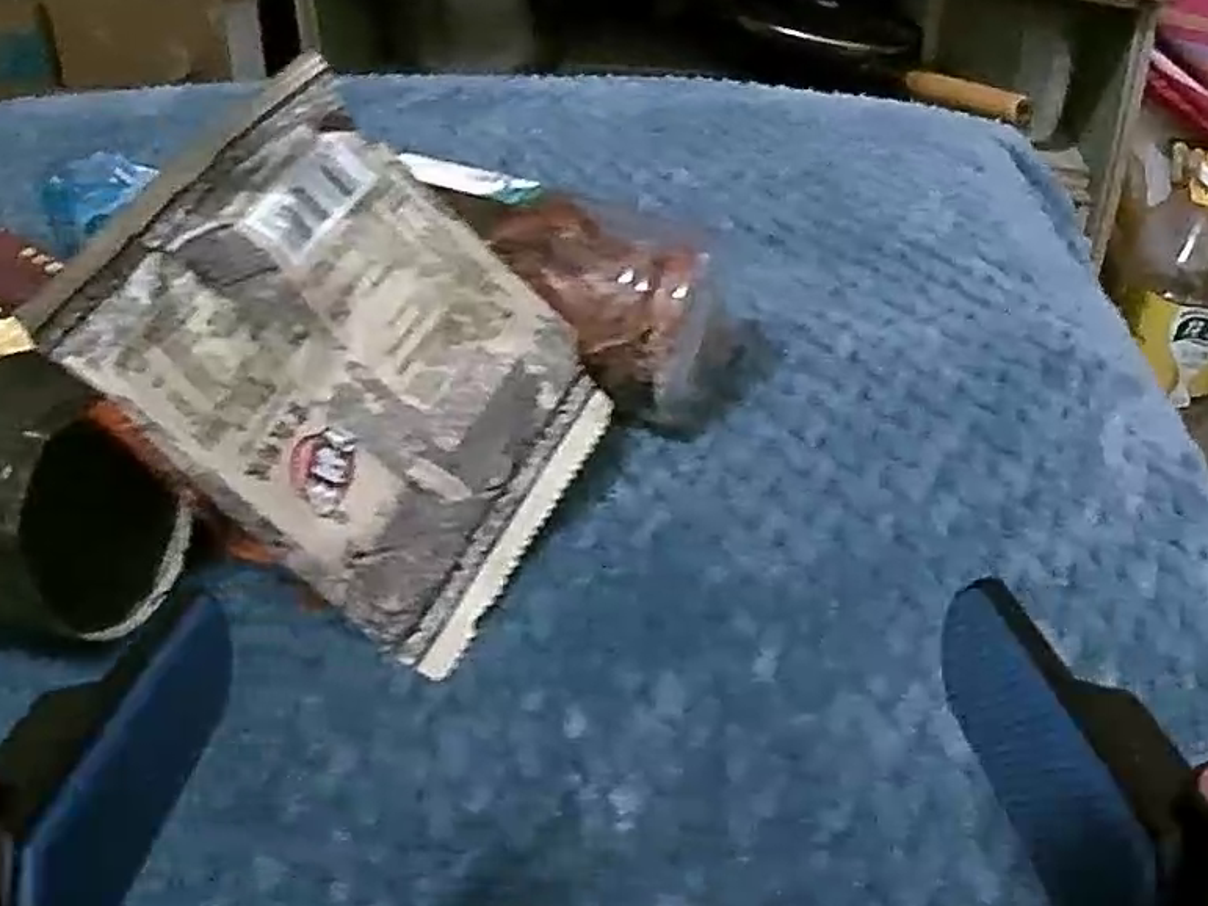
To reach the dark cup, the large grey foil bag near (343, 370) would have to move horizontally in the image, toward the left.
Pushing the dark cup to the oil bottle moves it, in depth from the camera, farther
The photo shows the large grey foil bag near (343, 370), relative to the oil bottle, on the left.
